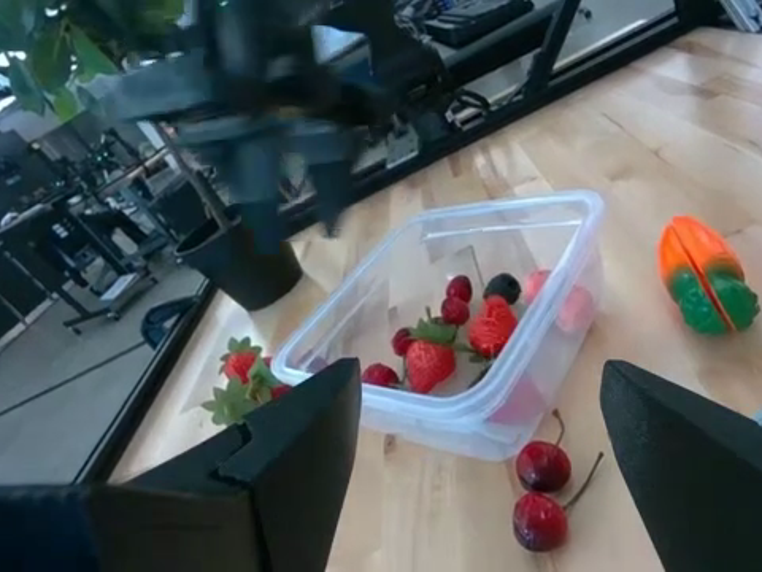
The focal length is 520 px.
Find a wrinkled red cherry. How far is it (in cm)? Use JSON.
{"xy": [543, 459], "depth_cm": 23.6}
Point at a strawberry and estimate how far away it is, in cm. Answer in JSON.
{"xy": [492, 324], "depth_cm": 30.6}
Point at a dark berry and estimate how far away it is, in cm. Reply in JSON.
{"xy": [504, 285], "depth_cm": 34.6}
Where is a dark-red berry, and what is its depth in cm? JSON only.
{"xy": [457, 288], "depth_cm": 36.5}
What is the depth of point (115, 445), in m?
0.447
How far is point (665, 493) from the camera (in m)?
0.082
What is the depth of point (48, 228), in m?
3.497
